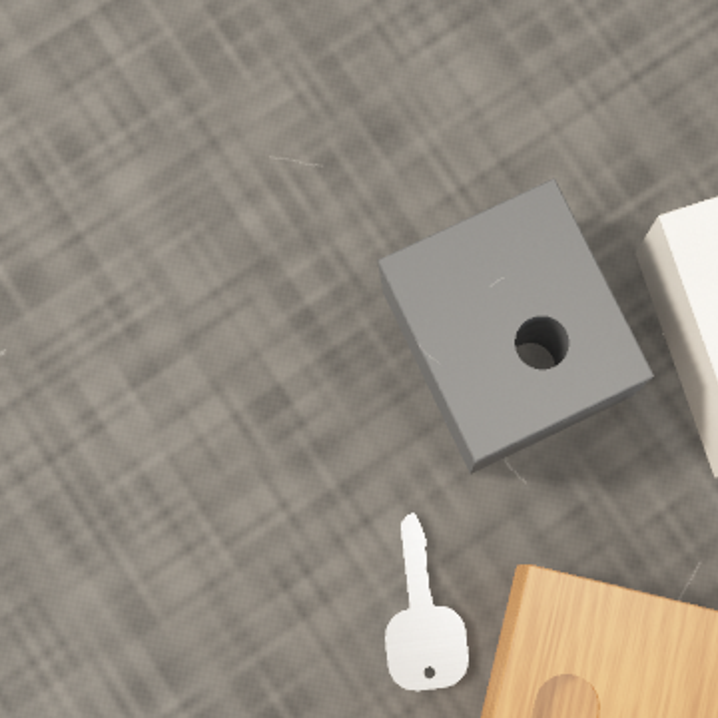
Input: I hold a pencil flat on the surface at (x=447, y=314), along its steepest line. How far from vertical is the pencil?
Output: 90 deg
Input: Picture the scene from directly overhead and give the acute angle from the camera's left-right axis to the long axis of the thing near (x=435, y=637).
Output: 84 deg
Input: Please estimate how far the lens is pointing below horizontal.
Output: 81 deg
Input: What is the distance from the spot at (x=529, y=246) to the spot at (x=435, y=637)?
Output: 13.5 centimeters
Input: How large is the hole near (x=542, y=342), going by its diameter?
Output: 1.7 centimeters
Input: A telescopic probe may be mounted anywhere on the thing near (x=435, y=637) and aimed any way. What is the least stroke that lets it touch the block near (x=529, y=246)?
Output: 2.3 centimeters
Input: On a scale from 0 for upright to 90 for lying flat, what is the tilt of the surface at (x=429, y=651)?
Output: 90 deg
